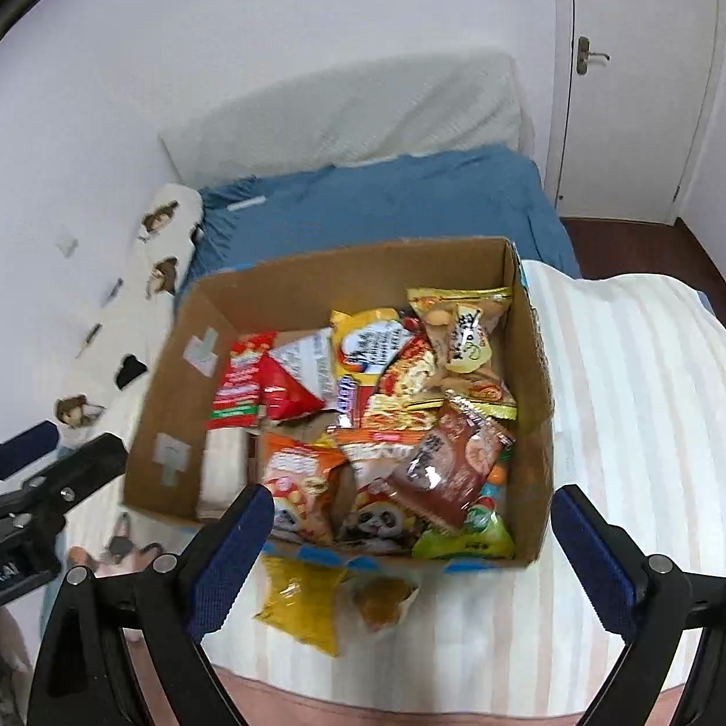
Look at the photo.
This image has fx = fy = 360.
<question>From which side of the photo should a sideways-moving cover start so that the brown packet at <444, 474> stays visible longer than the yellow packet at <302, 592>, right or left?</question>
<answer>left</answer>
<question>Compared with the yellow packet at <302, 592>, does the brown packet at <444, 474> have more room between it and the photo's bottom edge?</question>
<answer>yes</answer>
